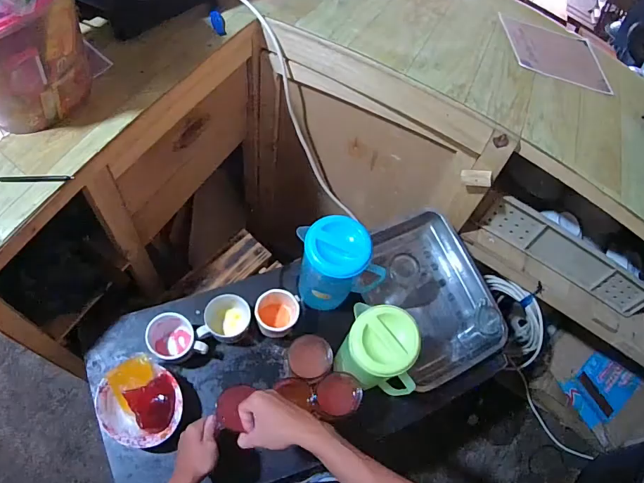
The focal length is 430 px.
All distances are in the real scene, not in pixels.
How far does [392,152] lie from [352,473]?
2.212ft

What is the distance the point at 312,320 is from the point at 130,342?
349mm

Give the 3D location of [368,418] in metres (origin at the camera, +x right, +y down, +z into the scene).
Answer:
(0.104, 0.344, 0.792)

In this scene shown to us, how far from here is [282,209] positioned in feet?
4.152

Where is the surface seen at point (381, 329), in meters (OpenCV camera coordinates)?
(0.090, 0.130, 0.626)

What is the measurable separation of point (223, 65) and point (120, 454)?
2.475 feet

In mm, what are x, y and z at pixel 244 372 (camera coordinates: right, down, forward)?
(-135, 245, 769)

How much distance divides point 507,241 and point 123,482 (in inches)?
37.51

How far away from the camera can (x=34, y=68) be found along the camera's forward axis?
50.4 cm

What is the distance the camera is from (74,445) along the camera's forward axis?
3.848 feet

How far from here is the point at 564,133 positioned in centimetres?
74.8

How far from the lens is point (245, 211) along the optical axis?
130.7cm

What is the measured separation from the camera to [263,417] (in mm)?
553

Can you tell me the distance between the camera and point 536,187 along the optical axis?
947mm

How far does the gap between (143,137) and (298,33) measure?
0.375 m

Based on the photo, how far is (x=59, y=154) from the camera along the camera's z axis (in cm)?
58.5

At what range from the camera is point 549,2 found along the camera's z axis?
191.0 cm
